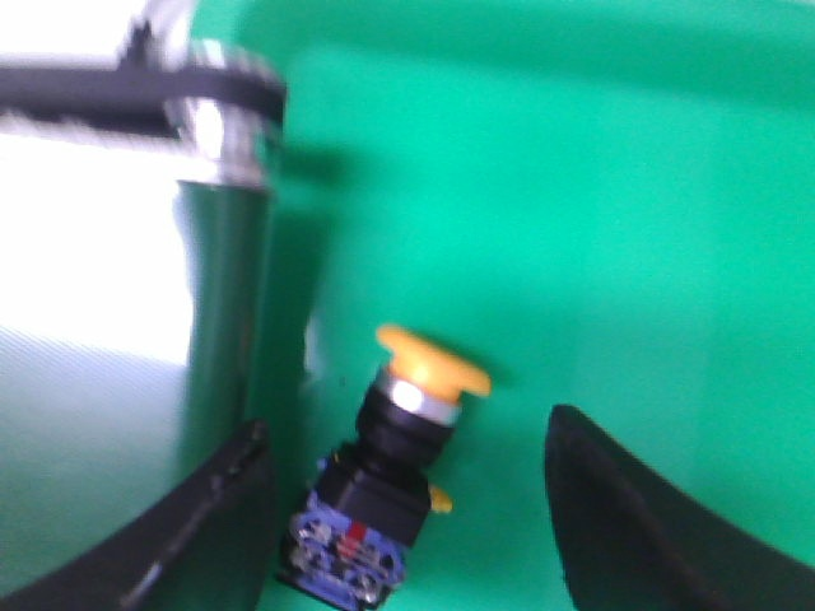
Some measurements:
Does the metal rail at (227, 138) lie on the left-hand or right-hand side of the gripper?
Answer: I'd say left.
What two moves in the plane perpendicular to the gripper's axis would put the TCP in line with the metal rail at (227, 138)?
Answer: To line the gripper up with the metal rail at (227, 138) in its own frame, it should move 44mm left and 53mm up.
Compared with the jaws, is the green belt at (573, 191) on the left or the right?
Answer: Right.
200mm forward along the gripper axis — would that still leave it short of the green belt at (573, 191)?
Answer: No.
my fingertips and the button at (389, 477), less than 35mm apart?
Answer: No.
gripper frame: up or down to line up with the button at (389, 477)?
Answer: To aim directly at the button at (389, 477), the end effector must shift, in its own frame, down.
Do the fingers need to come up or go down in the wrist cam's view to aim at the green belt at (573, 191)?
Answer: Shift up, then it points at the green belt at (573, 191).
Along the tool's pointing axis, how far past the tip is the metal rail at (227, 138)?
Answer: 51mm forward.
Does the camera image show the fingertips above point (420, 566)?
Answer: Yes.
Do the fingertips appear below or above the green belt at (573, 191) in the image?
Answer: The fingertips appear below the green belt at (573, 191) in the image.
